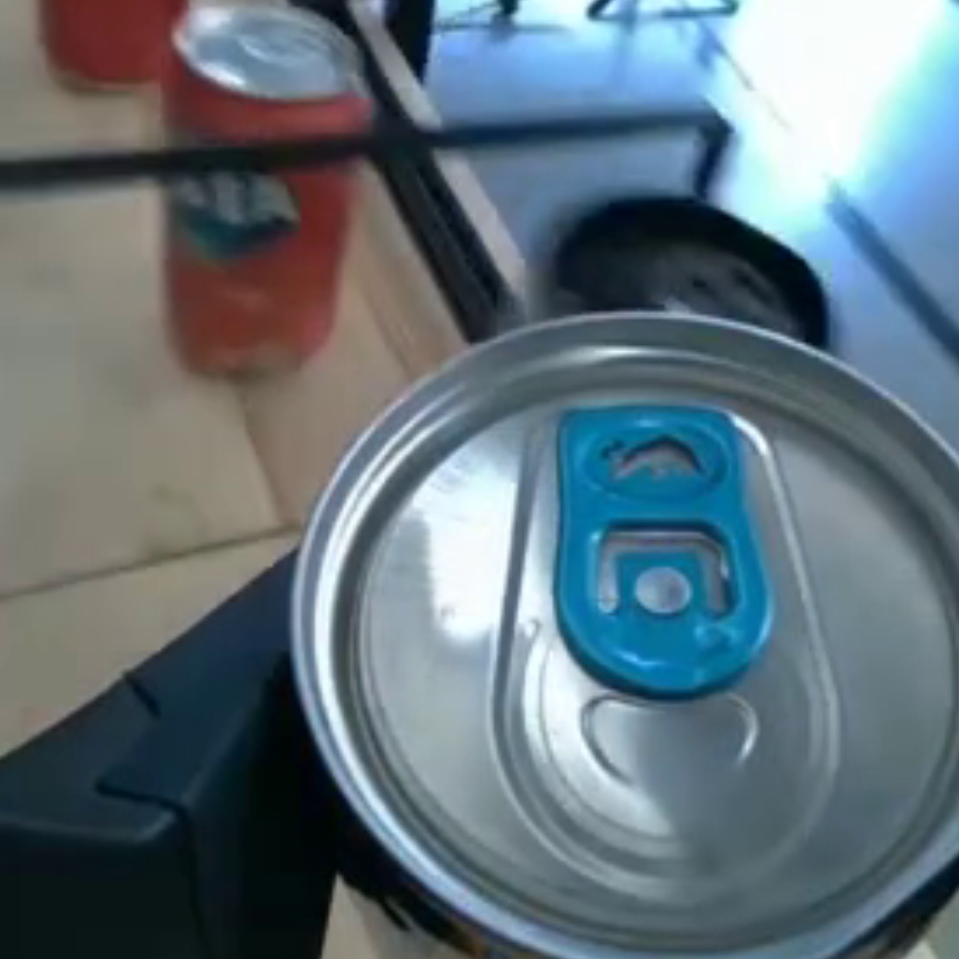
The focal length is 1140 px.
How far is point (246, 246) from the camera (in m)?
0.375
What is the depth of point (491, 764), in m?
0.078
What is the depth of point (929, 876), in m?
0.073
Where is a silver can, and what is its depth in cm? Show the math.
Position in the image: (670, 659)
Endpoints: (363, 439), (951, 880)
Span in pixels = √((951 - 363)² + (880 - 439)²) = 735 px
Actual span ≈ 5.3 cm
Distance from the camera = focal length × actual span / span in pixels = 1140 × 5.3 / 735 = 8.2 cm
